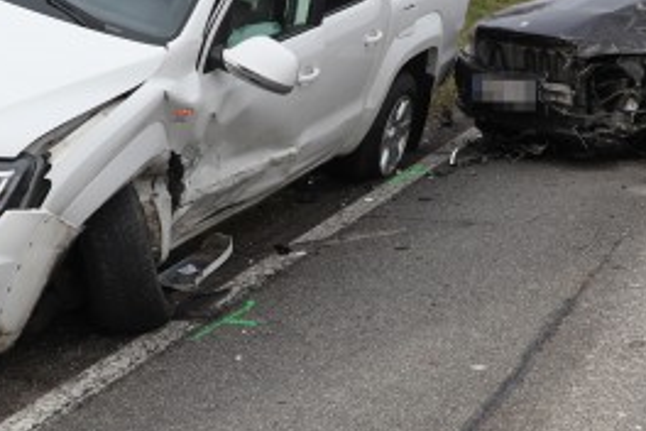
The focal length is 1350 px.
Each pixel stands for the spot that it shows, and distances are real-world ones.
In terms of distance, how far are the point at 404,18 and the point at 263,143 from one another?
6.25ft

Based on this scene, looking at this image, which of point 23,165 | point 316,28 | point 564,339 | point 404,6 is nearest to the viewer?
point 23,165

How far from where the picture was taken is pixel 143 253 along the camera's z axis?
16.3 ft

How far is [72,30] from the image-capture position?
16.7 ft

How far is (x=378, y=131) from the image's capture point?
7614mm

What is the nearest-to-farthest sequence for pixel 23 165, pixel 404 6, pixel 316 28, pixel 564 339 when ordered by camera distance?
pixel 23 165
pixel 564 339
pixel 316 28
pixel 404 6

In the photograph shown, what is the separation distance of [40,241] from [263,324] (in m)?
1.27

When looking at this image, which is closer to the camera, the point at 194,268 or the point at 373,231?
the point at 194,268

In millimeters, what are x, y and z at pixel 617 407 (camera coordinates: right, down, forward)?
(990, 644, 4543)

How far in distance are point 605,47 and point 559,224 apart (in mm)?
1424

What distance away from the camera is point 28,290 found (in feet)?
14.7

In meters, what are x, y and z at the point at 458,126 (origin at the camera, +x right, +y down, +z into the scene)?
(0.98, -0.64, 9.66)

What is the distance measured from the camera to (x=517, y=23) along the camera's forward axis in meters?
8.22

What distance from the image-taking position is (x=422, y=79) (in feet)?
26.6

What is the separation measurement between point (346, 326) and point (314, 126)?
1.43 m

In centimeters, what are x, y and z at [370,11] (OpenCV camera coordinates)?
(25, -107, 699)

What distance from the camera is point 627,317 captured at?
547 centimetres

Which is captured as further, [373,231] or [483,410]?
[373,231]

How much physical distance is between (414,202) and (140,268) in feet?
9.09

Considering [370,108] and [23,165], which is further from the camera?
[370,108]

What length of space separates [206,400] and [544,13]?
177 inches

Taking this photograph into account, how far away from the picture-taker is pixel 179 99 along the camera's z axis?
5.11m

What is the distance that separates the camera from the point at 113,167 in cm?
471
